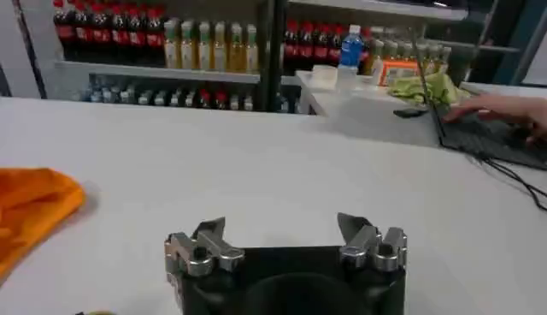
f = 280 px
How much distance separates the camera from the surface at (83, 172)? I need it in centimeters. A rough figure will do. From the viewpoint of this photo, the surface at (83, 172) is 39 cm away.
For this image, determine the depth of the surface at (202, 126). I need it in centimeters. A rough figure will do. The range from the camera to the surface at (202, 126) is 57 cm.
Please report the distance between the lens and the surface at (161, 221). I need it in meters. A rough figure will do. Relative to the camera, the surface at (161, 221) sits at a depth of 0.32 m.
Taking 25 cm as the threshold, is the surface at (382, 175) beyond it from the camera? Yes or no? Yes
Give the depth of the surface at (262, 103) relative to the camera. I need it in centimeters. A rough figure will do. From the lens, the surface at (262, 103) is about 135 cm away.
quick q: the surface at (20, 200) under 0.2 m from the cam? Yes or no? No
